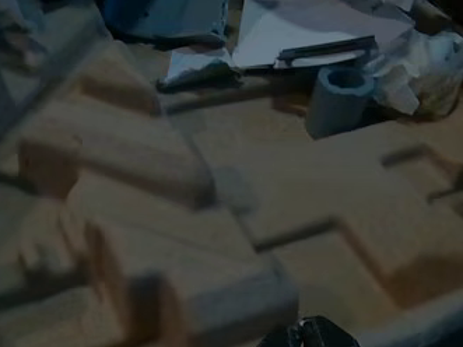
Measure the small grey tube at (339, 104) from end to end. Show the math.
True span ≈ 3.4 cm
Endpoints: (330, 135), (350, 68)
Apparent span = √((350 − 330)² + (135 − 68)²) = 70 px
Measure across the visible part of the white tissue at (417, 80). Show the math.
True span ≈ 3.9 cm
Endpoints: (416, 113), (420, 32)
Apparent span = √((420 − 416)² + (113 − 32)²) = 81 px
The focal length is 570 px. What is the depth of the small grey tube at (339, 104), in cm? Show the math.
Distance = focal length × true span / apparent span = 570 × 3.4 / 70 = 27.7 cm
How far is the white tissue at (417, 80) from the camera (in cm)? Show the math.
Distance = focal length × true span / apparent span = 570 × 3.9 / 81 = 27.4 cm
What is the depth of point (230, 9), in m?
0.338
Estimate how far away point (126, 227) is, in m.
0.194
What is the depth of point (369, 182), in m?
0.254
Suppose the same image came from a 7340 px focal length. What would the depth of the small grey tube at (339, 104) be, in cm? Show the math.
Distance = focal length × true span / apparent span = 7340 × 3.4 / 70 = 356.5 cm
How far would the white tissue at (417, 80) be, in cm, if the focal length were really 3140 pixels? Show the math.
Distance = focal length × true span / apparent span = 3140 × 3.9 / 81 = 151.2 cm
